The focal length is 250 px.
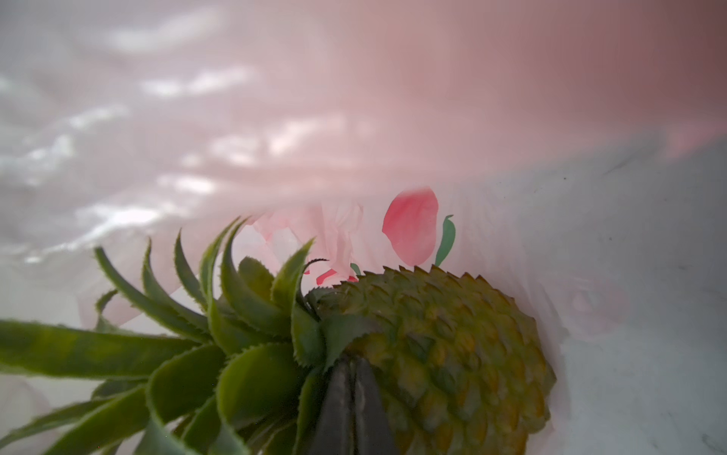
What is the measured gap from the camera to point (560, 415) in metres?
0.14

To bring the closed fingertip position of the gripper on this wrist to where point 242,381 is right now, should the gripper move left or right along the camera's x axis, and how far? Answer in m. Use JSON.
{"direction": "left", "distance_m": 0.035}

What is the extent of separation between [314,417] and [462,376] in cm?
5.9

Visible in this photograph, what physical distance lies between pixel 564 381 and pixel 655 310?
5.4 cm

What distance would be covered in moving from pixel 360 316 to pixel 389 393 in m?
0.03

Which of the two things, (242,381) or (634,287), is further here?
(634,287)

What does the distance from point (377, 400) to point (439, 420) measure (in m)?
0.04

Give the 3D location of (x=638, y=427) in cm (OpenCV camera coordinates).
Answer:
(12.7, 8.3, 11.3)

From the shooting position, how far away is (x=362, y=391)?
75 mm

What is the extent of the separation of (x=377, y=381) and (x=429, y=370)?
0.074 feet

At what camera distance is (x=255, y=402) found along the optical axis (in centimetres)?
8.0

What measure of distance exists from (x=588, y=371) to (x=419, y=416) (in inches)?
4.25

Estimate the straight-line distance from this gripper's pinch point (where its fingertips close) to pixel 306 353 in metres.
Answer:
0.02

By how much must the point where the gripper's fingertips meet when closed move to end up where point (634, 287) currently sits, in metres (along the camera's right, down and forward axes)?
(0.133, -0.024, 0.025)

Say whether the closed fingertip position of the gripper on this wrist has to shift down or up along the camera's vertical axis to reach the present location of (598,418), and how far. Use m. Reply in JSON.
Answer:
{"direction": "down", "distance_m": 0.037}

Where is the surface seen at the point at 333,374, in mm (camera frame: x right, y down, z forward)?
(-7, 45, 83)

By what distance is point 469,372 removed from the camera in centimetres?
10.5

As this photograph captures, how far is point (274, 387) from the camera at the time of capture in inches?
3.34

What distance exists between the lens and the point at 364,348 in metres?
0.10

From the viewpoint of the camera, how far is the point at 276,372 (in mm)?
87

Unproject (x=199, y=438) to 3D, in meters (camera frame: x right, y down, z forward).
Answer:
(-0.045, 0.057, 0.074)

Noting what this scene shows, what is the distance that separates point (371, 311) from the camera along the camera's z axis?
0.11m

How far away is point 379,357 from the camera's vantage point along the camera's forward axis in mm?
94

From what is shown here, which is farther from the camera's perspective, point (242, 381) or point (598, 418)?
point (598, 418)
